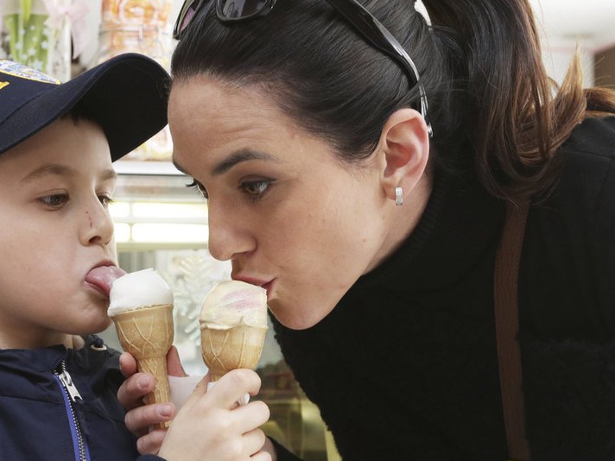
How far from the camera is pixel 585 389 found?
152 cm

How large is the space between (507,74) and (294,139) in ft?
1.33

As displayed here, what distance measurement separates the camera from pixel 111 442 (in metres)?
1.44

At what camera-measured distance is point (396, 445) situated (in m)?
1.87

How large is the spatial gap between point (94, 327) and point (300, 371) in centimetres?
60

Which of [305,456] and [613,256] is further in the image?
[305,456]

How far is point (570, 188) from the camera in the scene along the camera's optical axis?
154cm

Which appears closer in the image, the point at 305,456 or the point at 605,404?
the point at 605,404

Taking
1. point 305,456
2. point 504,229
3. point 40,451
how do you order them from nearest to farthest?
point 40,451, point 504,229, point 305,456

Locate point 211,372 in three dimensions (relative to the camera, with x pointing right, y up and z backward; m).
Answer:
(-0.15, -0.22, -1.43)

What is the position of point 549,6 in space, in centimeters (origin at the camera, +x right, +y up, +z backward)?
(225, 208, -877)

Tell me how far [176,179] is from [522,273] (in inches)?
35.7

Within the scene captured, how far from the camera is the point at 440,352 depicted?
1.67 meters

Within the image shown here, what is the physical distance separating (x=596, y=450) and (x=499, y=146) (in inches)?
20.9

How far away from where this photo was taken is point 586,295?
154cm

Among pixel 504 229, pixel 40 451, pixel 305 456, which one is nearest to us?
pixel 40 451

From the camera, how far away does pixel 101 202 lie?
155 cm

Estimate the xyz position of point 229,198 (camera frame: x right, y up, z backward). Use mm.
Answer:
(-122, 50, -1450)

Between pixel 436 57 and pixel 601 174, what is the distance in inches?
13.6

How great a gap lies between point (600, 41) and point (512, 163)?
925cm

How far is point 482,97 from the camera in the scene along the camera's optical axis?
1.61 metres

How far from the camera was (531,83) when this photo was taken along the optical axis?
160 centimetres
